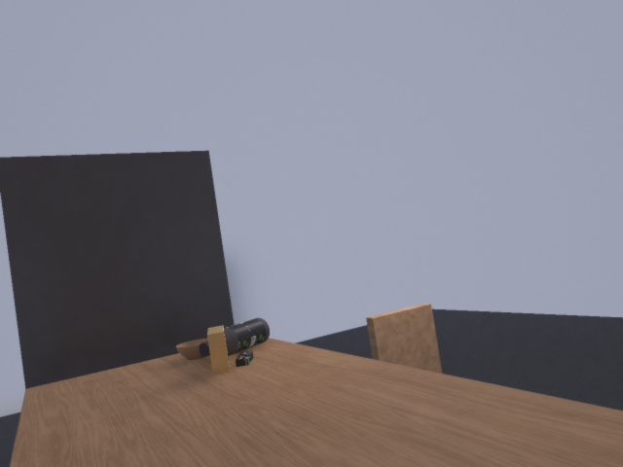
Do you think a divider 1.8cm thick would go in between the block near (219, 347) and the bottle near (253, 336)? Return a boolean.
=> false
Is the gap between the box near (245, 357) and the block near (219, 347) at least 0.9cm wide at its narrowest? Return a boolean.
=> true
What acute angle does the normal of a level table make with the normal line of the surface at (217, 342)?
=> 90 deg
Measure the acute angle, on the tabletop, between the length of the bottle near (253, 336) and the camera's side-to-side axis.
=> 58 deg
